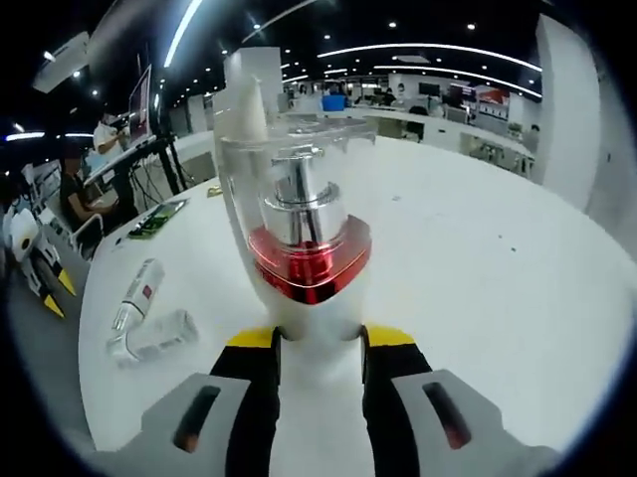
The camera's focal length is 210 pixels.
**Question:** Tell me the distance from the camera to point (206, 206).
**Answer:** About 0.40 m.

**Question:** Am I right that point (328, 103) is closer to the camera than point (297, 85), or not?
**Answer:** Yep.

**Question:** Pick the nearer of point (292, 114) and point (213, 155).
**Answer:** Point (213, 155).

**Question:** Range to point (313, 357)?
**Answer:** About 0.15 m.

**Question:** What is the distance between point (313, 357) and point (297, 85), measured point to point?
**Answer:** About 6.18 m.

**Question:** how far away is point (482, 193) from the camera in this shot
**Answer:** About 0.37 m.

**Question:** If you measured straight from point (292, 114) to point (213, 155) with a ruler, what would you get?
**Answer:** About 2.07 m.

